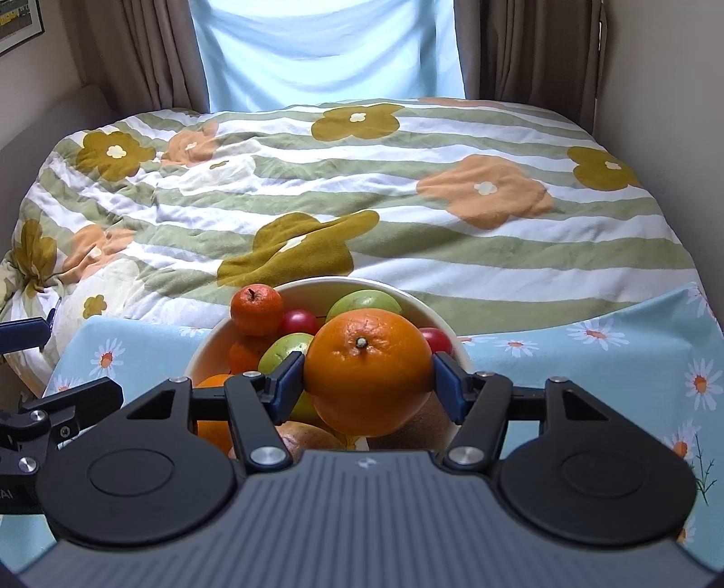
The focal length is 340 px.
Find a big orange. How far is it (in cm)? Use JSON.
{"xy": [368, 371], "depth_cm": 11.6}
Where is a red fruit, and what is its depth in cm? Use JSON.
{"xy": [299, 321], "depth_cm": 23.9}
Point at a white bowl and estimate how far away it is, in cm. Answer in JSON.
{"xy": [434, 317], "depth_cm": 22.3}
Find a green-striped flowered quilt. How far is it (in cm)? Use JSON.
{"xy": [362, 203], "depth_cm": 67.9}
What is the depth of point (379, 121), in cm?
89.0
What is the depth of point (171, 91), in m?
1.158
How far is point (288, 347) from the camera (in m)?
0.191
